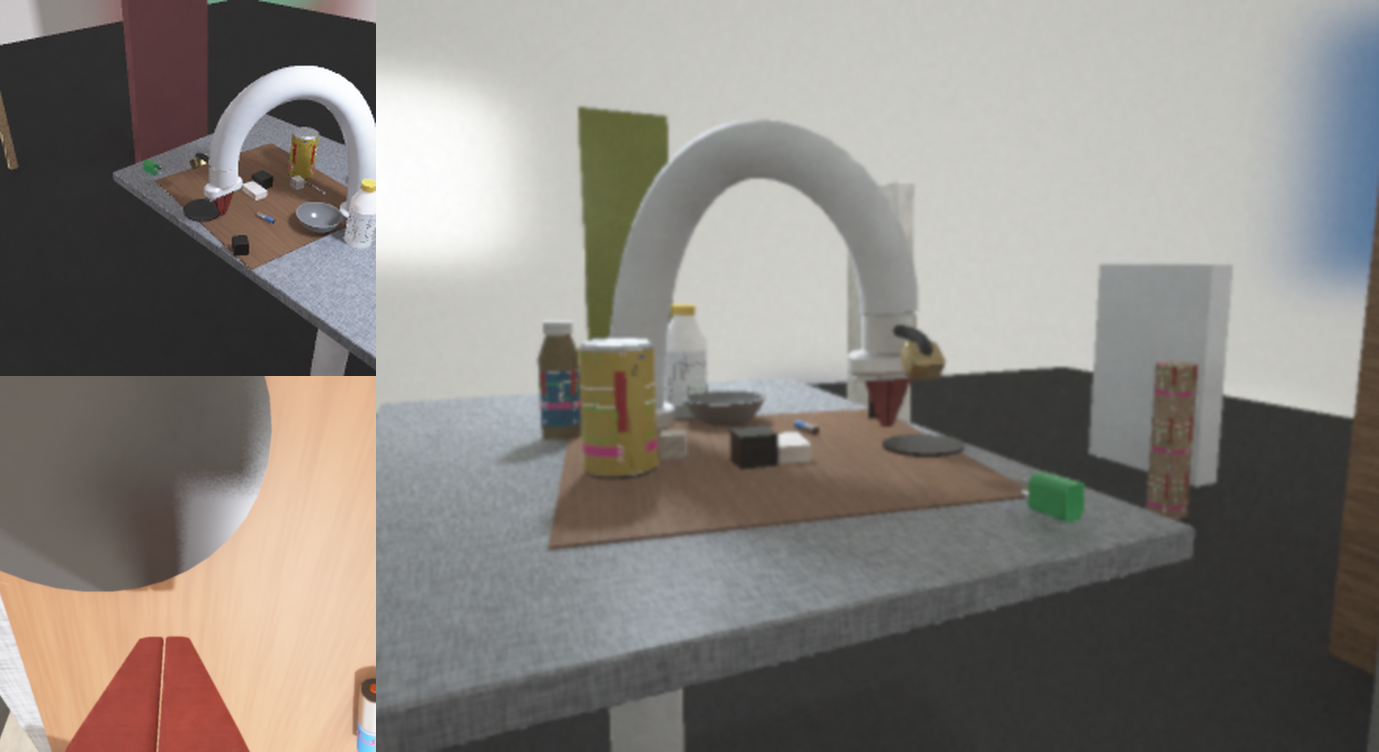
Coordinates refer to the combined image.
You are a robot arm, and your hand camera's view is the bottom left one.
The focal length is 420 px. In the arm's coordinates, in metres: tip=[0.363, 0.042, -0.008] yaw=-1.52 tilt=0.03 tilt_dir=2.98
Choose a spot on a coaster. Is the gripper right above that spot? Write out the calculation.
Coaster: at (77, 436)
Where the gripper would land: (166, 608)
Gap right in the image ≈ -0.016 m
Gap up in the image ≈ 0.059 m
Image right, in the arm's axes = (cos(yaw), sin(yaw)) = (cos(-1.52), sin(-1.52)) = (0.051, -0.999)
Image up, in the arm's axes = (-sin(yaw), cos(yaw)) = (0.999, 0.051)
Move = gap right × image right + gap up × image up = -0.016 × (0.051, -0.999) + 0.059 × (0.999, 0.051) = (0.058, 0.019) m
Target = tip + move = (0.363, 0.042) + (0.058, 0.019) = (0.421, 0.061) m
Length of the move = √(0.058² + 0.019²) = 0.061 m
Lined up (within 0.02 m)? 0.061 ≥ 0.02, so no
